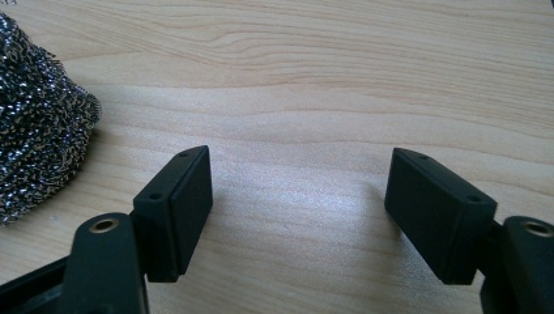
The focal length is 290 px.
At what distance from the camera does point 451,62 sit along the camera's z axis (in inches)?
5.74

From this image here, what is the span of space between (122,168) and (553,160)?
0.587 feet

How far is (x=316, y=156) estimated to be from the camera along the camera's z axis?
0.386 feet

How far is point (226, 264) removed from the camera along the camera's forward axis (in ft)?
0.32

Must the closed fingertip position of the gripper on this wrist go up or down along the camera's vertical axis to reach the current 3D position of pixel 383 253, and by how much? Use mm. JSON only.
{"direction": "down", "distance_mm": 27}

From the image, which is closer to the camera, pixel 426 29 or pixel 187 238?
pixel 187 238

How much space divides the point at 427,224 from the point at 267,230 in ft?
0.17

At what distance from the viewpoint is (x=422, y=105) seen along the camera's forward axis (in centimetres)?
13.2

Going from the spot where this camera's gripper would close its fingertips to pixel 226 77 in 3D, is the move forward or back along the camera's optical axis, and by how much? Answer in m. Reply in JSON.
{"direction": "forward", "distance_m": 0.024}

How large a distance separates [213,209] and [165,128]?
43 millimetres

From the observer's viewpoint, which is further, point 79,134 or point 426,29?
point 426,29

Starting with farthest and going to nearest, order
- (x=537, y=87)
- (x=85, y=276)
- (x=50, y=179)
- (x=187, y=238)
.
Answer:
(x=537, y=87)
(x=50, y=179)
(x=187, y=238)
(x=85, y=276)

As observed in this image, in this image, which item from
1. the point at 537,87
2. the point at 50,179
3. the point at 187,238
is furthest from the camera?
the point at 537,87

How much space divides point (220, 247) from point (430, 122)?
0.10 metres

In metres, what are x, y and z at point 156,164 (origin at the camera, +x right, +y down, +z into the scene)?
(-0.048, 0.003, 0.114)

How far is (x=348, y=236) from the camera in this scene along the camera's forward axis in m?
0.10

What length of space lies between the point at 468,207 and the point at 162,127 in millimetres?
112

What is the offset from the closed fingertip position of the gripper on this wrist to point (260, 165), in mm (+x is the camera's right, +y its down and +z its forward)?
(-15, -3, 3)

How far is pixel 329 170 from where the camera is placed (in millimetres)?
115

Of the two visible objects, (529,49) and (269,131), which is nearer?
(269,131)

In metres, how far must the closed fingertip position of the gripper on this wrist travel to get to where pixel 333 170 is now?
0.01

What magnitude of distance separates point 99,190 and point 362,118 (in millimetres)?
112

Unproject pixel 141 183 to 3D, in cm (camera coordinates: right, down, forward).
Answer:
(-5.2, 1.1, 11.0)

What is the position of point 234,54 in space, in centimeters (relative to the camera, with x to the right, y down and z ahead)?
(-2.1, -5.2, 14.4)

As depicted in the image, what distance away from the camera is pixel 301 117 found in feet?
0.41

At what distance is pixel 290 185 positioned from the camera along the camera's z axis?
111 mm

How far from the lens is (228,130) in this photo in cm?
12.2
